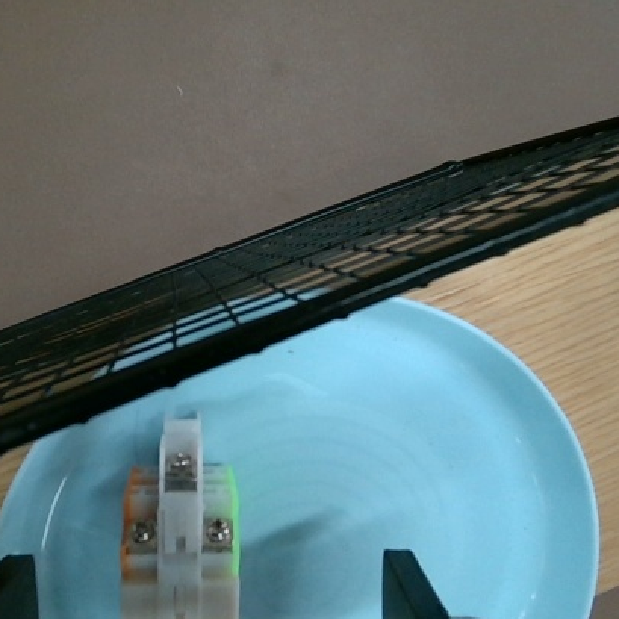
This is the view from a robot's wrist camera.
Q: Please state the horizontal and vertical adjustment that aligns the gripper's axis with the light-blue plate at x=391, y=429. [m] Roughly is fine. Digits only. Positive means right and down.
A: [0.06, -0.03]
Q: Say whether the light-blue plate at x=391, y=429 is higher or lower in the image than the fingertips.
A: higher
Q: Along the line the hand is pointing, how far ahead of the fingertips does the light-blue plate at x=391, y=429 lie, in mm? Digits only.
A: 25
